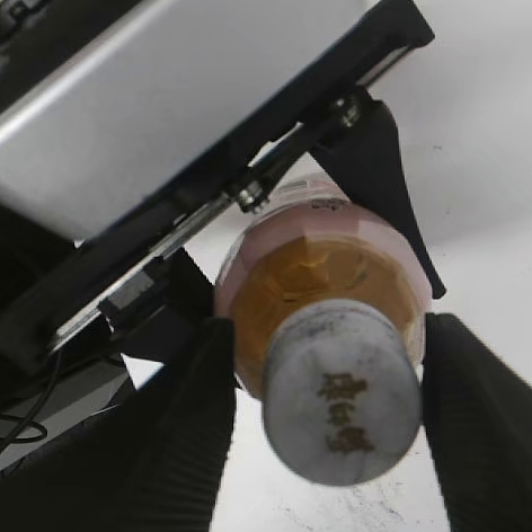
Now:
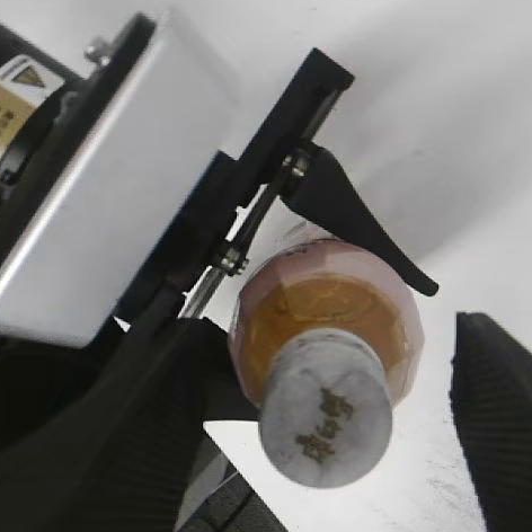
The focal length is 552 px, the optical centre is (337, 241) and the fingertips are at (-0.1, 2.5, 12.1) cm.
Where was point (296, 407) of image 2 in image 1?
[317, 386]
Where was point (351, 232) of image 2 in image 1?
[380, 203]
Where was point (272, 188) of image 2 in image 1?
[313, 129]
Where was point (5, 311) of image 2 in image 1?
[2, 163]
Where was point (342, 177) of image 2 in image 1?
[391, 142]
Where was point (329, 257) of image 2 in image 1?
[362, 223]
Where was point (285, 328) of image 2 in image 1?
[298, 287]
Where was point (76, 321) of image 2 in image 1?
[86, 206]
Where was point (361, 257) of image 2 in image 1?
[391, 233]
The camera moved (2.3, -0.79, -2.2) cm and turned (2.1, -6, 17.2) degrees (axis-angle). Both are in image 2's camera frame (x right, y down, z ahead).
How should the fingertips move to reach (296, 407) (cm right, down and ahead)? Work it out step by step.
In image 1: (317, 386)
Lens distortion: small
Corrected for the turn = (317, 386) rotated by (-2.1, 6, -17.2) degrees = (422, 399)
Disparity in x = 422 - 296 = 126 px
Pixels from centre = 422 - 337 = 85 px
Depth = (focal length * move right - pixels from centre * move ahead) / disparity = (552 * 2.3 - 85 * (-2.2)) / 126 = (1269.6 - (-187)) / 126 = 1456.6 / 126 = 11.6 cm
Right of the camera = (x - centre x) * depth / focal length = (296 - 337) * 11.6 / 552 = -0.9 cm
Down from the camera = (y - centre y) * depth / focal length = (407 - 241) * 11.6 / 552 = 3.5 cm
Offset = (right, down, depth) - fingertips = (-0.9, 3.5, 11.6) - (-0.1, 2.5, 12.1) = (-0.8, 1.0, -0.5) cm
Would closing now pinch that exact spot? yes
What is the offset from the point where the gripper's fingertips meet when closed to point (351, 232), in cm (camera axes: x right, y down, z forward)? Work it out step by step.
In image 1: (380, 203)
Lens distortion: small
Corrected for the turn = (380, 203) rotated by (-2.1, 6, -17.2) degrees = (427, 203)
Disparity in x = 427 - 351 = 76 px
Pixels from centre = 427 - 337 = 90 px
Depth = (focal length * move right - pixels from centre * move ahead) / disparity = (552 * 2.3 - 90 * (-2.2)) / 76 = (1269.6 - (-198)) / 76 = 1467.6 / 76 = 19.3 cm
Right of the camera = (x - centre x) * depth / focal length = (351 - 337) * 19.3 / 552 = 0.5 cm
Down from the camera = (y - centre y) * depth / focal length = (232 - 241) * 19.3 / 552 = -0.3 cm
Offset = (right, down, depth) - fingertips = (0.5, -0.3, 19.3) - (-0.1, 2.5, 12.1) = (0.6, -2.8, 7.2) cm
Would closing now pinch that exact spot? no
